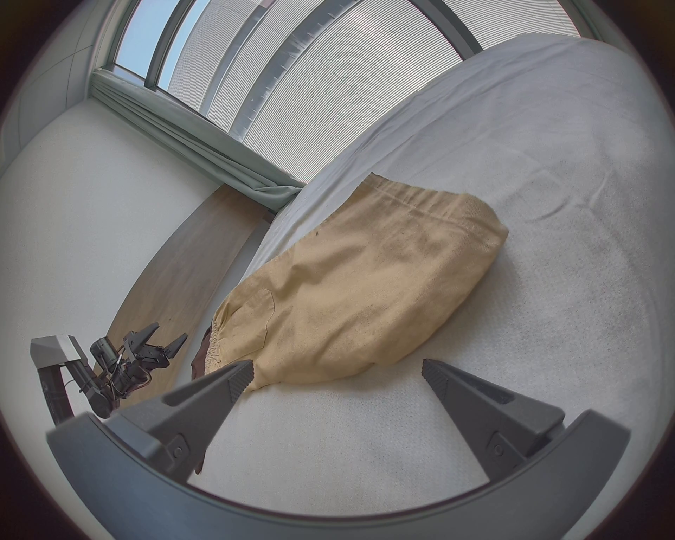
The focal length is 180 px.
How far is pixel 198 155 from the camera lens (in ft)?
2.94

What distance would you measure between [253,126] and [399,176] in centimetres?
119.9

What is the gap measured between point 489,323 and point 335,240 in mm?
207

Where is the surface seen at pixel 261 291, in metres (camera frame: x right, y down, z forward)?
(-0.140, 0.039, 0.325)

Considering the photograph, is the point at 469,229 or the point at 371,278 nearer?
the point at 469,229

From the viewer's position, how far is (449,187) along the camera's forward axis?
0.478ft

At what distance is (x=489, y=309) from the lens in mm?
78

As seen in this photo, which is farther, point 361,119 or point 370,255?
point 361,119

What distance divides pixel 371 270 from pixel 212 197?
1.33 m

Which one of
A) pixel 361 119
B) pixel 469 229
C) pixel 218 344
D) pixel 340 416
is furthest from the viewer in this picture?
pixel 361 119

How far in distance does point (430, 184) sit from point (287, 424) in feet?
0.94

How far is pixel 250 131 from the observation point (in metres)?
0.93

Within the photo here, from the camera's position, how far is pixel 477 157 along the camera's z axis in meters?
0.13

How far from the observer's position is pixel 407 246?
0.13 meters

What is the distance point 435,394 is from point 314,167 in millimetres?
1264

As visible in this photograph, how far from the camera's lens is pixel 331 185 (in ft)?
1.58

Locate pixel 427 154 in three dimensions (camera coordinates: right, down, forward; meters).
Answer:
(0.125, -0.159, 0.207)

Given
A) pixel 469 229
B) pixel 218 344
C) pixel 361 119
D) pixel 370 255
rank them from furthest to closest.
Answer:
pixel 361 119
pixel 218 344
pixel 370 255
pixel 469 229

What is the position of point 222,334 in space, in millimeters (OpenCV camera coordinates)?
(-247, 138, 345)

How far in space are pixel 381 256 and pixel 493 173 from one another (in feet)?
0.40

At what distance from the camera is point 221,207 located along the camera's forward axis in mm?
1056

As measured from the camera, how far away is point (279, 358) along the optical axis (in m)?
0.17

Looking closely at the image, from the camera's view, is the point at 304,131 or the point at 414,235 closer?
the point at 414,235
